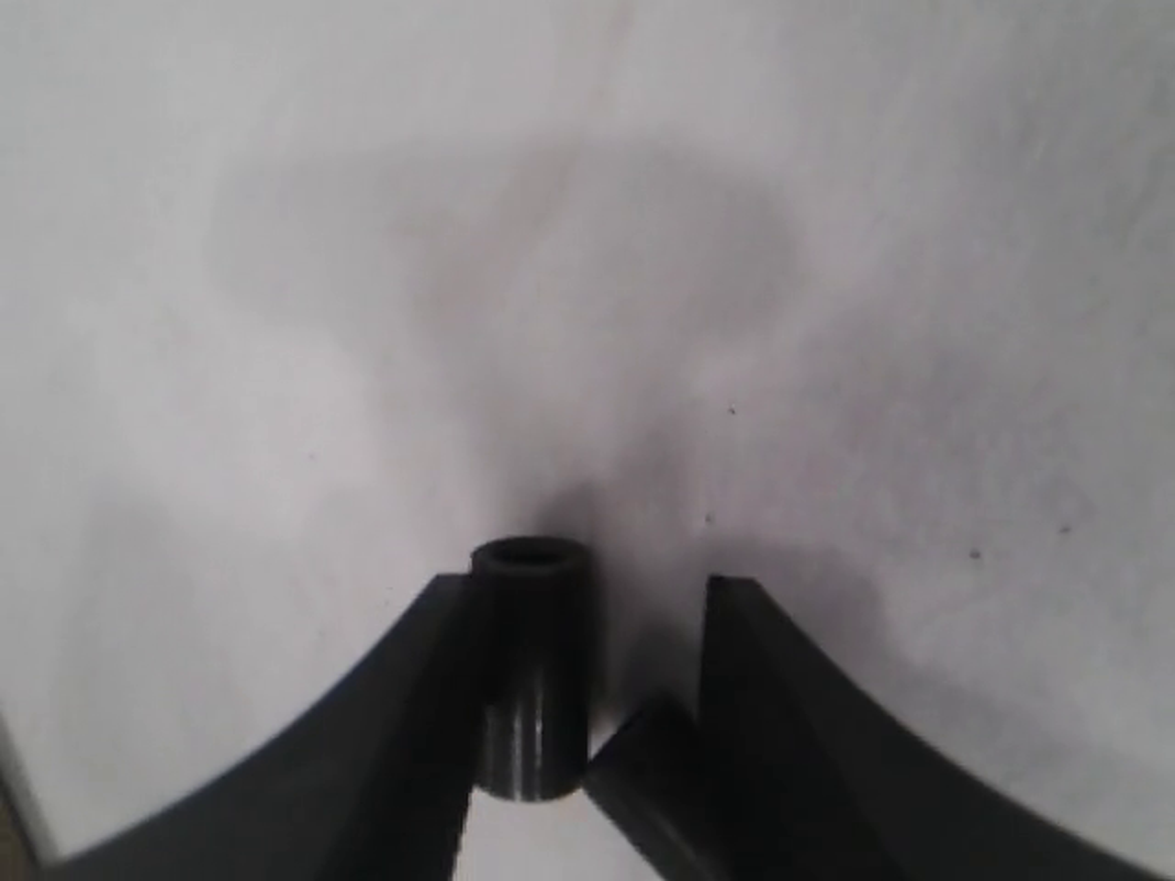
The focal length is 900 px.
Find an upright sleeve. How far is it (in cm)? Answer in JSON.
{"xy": [535, 663], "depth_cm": 11.8}
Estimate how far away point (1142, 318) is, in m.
0.100
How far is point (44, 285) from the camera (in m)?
0.162
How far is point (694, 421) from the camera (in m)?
0.121
